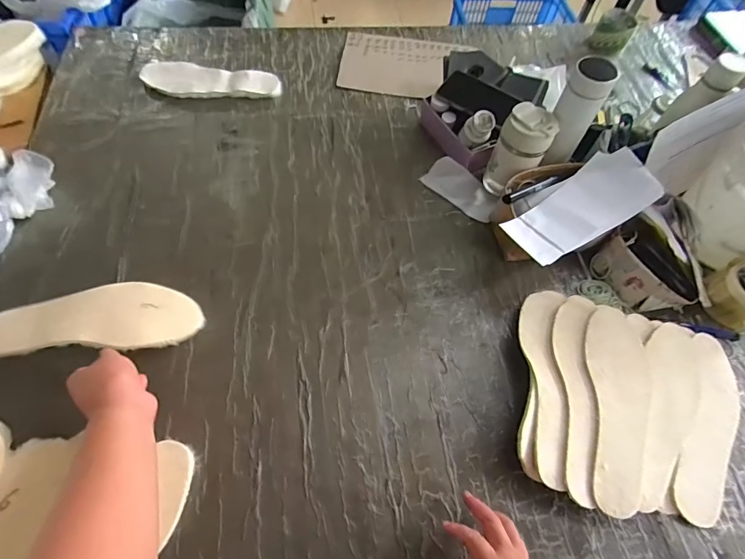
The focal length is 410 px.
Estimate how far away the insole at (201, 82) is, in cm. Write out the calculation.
Opposite edges: (138, 75), (282, 90)
Real span ≈ 29.7 cm
Span in the image = √((282 - 138)² + (90 - 75)²) = 145 px
Distance from the camera = focal length · real span / span in the image = 410 · 29.7 / 145 = 84.0 cm
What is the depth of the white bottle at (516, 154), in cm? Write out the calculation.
Opposite edges: (541, 107), (493, 194)
Real span ≈ 17.6 cm
Span in the image = √((541 - 493)² + (194 - 107)²) = 99 px
Distance from the camera = focal length · real span / span in the image = 410 · 17.6 / 99 = 72.9 cm
